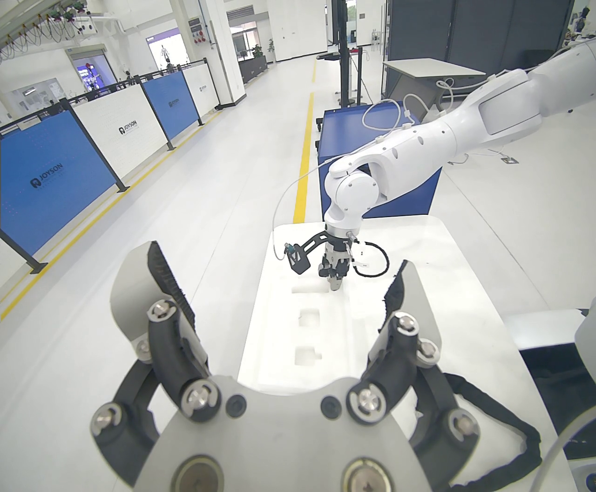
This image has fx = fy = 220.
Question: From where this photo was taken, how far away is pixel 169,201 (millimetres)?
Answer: 2530 millimetres

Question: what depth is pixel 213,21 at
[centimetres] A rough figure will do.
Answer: 452 centimetres

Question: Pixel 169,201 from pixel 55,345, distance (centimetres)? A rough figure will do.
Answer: 168 centimetres

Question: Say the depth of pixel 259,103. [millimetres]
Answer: 5304 millimetres

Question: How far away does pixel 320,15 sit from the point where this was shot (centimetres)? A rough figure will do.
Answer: 589 centimetres

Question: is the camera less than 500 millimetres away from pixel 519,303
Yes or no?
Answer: no

